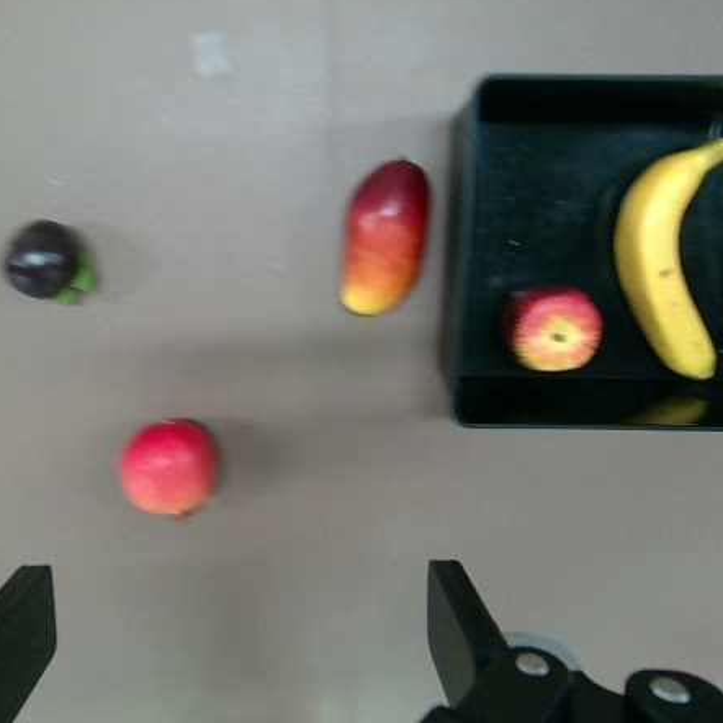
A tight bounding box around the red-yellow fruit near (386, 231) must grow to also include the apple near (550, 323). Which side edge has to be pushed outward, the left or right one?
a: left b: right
b
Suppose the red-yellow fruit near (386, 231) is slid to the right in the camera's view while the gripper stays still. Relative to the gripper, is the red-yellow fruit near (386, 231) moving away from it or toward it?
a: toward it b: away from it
b
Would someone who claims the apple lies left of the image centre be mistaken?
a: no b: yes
b
